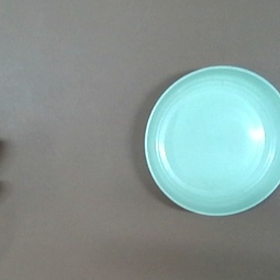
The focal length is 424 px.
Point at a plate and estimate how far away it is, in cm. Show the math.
Location: (220, 141)
Endpoints: (220, 65), (220, 216)
Apparent span = 216 - 65 = 151 px
Real span ≈ 20.1 cm
Distance = focal length * real span / apparent span = 424 * 20.1 / 151 = 56.4 cm
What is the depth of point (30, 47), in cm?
58.2
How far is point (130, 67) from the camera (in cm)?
58.0
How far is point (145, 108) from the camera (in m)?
0.586
